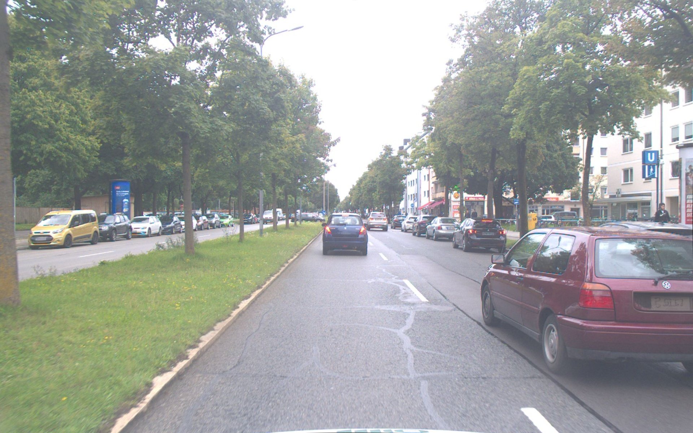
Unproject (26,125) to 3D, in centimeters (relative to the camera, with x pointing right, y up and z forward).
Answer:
(-1958, 504, 3505)

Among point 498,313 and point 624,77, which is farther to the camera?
point 624,77

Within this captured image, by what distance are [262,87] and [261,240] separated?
9824 millimetres

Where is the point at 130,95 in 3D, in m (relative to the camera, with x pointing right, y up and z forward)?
(-5.62, 2.83, 14.77)

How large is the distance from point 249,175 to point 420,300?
49.3 feet

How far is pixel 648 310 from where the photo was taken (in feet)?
15.2

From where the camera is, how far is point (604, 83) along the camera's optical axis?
1917 centimetres

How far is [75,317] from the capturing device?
7181 mm

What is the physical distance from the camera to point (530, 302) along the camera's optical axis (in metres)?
6.47

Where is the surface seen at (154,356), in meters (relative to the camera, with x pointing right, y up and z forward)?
(-1.83, -1.26, 5.38)

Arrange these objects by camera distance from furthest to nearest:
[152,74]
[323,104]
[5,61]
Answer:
[323,104] → [152,74] → [5,61]

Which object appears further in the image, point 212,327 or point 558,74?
point 558,74

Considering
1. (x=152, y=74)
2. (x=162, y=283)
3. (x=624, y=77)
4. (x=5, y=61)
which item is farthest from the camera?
(x=624, y=77)

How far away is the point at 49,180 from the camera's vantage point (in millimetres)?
50192

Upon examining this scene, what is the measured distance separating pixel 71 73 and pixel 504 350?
1145 cm

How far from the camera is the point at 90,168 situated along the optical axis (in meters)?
43.2

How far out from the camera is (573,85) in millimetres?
17577

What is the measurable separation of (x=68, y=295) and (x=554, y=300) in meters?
7.33

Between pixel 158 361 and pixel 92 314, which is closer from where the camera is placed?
pixel 158 361

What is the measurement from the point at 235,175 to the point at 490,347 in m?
18.3

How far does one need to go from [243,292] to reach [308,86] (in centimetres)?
2641

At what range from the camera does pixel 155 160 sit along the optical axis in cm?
1622

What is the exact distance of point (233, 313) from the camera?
8.07 metres
